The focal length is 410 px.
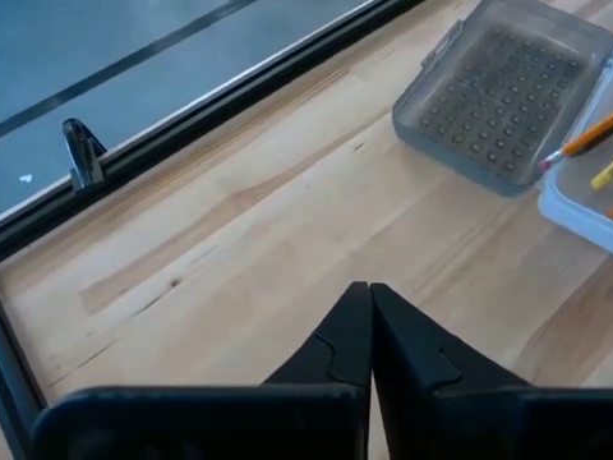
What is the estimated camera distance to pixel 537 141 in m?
0.357

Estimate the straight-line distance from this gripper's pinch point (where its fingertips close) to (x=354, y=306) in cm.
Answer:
2.1

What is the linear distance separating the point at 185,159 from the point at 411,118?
21.2cm

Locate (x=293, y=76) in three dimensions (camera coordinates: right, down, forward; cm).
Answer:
(-1.3, -15.5, 41.9)

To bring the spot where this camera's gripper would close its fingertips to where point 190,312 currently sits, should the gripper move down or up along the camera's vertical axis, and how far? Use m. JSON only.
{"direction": "down", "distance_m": 0.042}

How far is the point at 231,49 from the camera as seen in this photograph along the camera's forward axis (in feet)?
5.711

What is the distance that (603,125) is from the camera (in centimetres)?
34.0

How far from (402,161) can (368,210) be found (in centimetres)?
5.9

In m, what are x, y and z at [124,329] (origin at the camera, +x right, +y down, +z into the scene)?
(-0.136, 0.074, 0.319)

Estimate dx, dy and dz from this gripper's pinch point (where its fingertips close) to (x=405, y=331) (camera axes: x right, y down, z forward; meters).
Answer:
(0.000, -0.001, -0.033)

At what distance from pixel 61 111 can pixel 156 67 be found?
0.399 metres

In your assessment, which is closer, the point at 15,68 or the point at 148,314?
the point at 148,314

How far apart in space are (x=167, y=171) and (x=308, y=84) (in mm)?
161

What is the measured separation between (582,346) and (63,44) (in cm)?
217.2

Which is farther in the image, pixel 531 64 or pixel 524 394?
pixel 531 64

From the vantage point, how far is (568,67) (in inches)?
15.50

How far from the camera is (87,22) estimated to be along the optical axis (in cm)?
188.9

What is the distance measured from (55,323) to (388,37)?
410 millimetres

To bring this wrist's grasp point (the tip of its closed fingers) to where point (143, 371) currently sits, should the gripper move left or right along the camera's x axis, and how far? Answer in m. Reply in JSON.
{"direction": "left", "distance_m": 0.134}

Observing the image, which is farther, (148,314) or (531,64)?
(531,64)

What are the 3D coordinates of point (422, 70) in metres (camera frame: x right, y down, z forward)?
(0.107, -0.147, 0.377)

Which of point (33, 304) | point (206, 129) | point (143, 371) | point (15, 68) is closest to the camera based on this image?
point (143, 371)

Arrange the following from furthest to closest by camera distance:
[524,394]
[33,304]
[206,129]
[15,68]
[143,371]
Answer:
1. [15,68]
2. [206,129]
3. [33,304]
4. [143,371]
5. [524,394]

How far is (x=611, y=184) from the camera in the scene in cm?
33.0

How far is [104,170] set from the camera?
1.207 feet

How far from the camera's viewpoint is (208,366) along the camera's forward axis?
0.300 metres

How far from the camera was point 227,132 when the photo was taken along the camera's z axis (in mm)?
399
